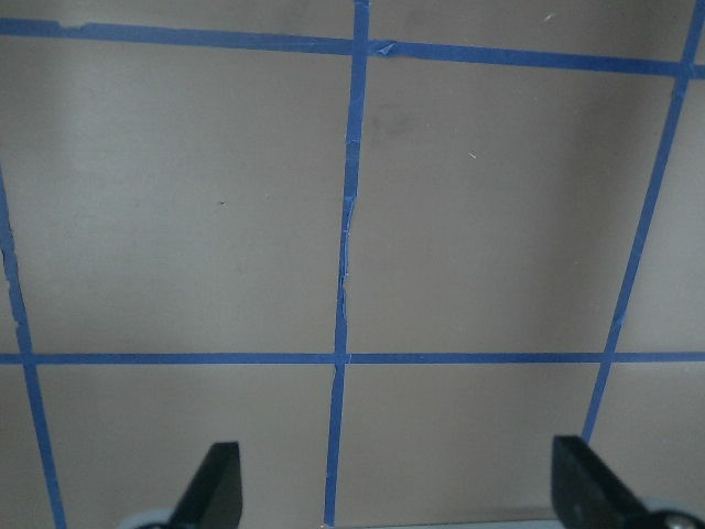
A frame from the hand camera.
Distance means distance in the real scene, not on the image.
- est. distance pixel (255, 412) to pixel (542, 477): 284 mm.
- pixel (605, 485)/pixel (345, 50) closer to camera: Pixel (605, 485).
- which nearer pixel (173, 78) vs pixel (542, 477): Pixel (173, 78).
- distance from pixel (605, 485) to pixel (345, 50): 300 mm.
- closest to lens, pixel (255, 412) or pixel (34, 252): Pixel (34, 252).
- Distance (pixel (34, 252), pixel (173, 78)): 161 mm.
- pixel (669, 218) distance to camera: 406 mm.
